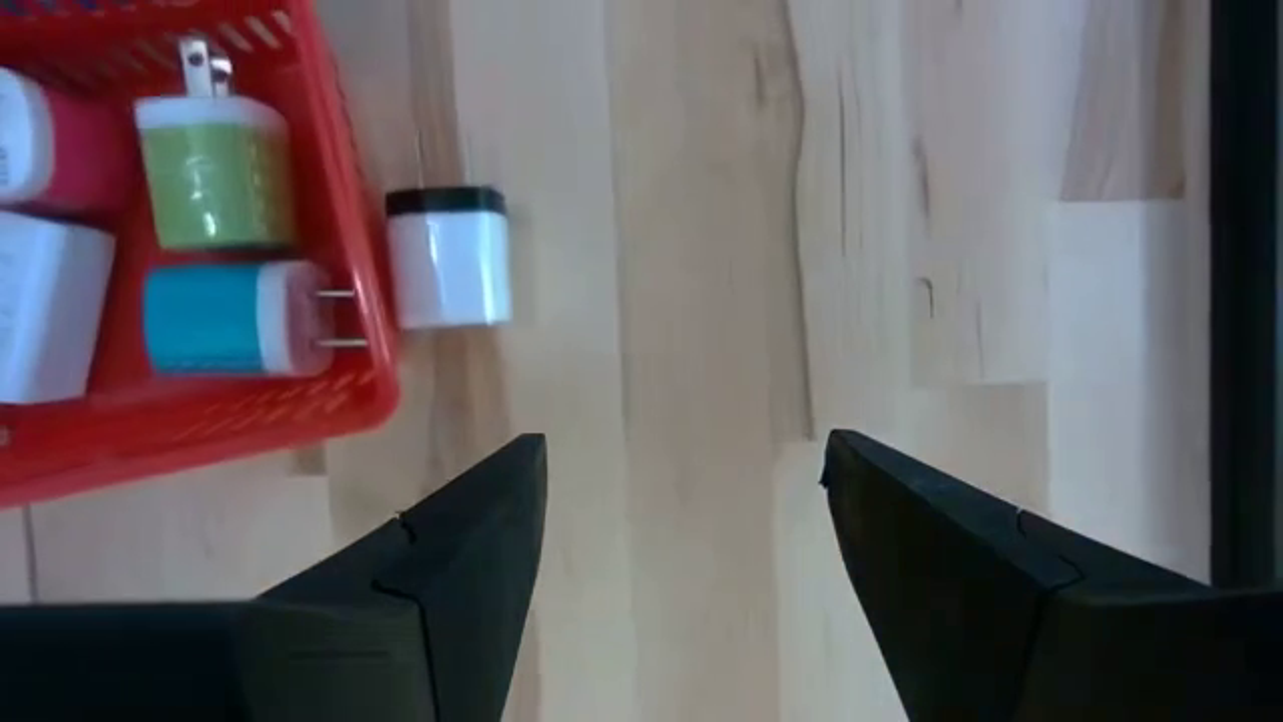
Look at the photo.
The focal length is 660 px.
How wide must the gripper open to fit around the white charger at <446, 255> (centimetres)? Round it.
3 cm
